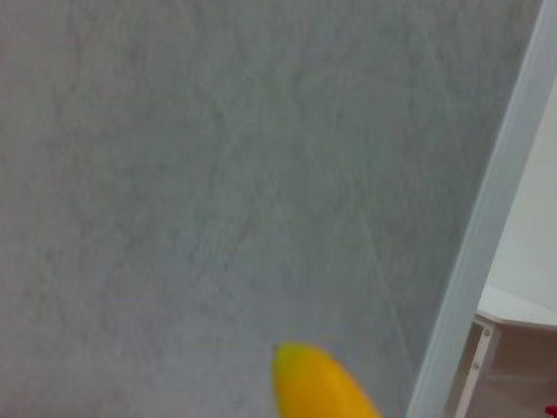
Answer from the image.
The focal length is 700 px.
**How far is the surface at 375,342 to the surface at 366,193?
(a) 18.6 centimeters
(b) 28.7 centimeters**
(a)

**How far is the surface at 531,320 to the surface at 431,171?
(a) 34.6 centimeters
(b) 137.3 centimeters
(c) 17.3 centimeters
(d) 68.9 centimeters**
(b)

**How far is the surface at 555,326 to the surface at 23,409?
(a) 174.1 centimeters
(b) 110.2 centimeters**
(a)

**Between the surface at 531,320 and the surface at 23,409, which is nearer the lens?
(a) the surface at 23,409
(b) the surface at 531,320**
(a)

